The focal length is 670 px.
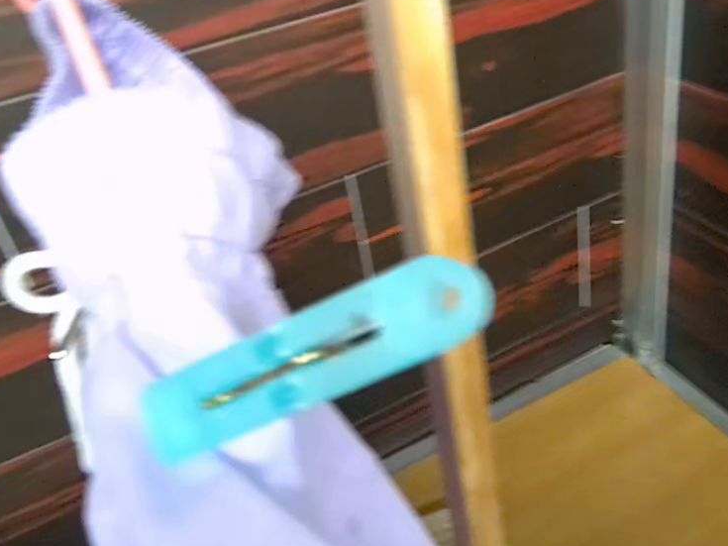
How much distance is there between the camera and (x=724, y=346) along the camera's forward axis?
562 millimetres

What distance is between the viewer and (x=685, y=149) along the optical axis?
0.527 metres

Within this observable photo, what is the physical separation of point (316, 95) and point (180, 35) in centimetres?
9.4

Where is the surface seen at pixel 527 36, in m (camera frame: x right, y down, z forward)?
(0.127, -0.170, 0.498)

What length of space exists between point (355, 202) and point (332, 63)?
10.0 cm

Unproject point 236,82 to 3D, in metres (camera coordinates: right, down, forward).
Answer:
(-0.079, -0.114, 0.428)

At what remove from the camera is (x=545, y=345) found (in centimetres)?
65.4

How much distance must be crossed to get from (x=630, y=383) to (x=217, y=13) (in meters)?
0.481

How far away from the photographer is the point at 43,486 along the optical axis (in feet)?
1.644

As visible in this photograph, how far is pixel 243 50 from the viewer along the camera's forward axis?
1.381 ft

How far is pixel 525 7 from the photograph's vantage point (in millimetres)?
486

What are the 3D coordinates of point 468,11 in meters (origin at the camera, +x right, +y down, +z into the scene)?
(0.076, -0.176, 0.470)

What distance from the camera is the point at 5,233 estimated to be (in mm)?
415

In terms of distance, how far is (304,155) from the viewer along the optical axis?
0.470 meters

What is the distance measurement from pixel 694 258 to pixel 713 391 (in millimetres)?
125

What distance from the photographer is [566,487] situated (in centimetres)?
55.6
